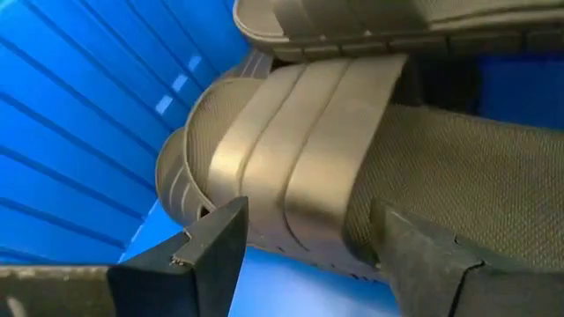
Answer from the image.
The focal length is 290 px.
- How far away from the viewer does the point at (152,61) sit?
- I'd estimate 28.3cm.
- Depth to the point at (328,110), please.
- Maybe 12.3cm.
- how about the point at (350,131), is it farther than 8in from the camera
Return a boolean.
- False
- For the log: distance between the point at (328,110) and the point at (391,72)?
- Approximately 3.3cm.
